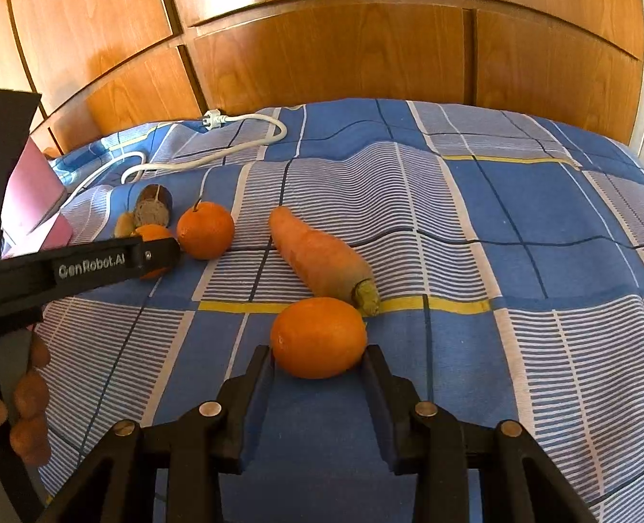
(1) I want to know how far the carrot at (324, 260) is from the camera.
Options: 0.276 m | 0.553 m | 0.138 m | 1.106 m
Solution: 0.138 m
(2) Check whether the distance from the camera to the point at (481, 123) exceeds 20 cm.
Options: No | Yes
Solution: Yes
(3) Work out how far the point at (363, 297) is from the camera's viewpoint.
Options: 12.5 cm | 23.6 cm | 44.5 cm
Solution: 12.5 cm
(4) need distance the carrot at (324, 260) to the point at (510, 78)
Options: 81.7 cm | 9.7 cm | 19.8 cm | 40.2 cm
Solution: 40.2 cm
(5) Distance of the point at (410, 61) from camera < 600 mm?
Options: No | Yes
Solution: Yes
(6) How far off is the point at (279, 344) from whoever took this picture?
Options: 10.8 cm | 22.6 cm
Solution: 10.8 cm
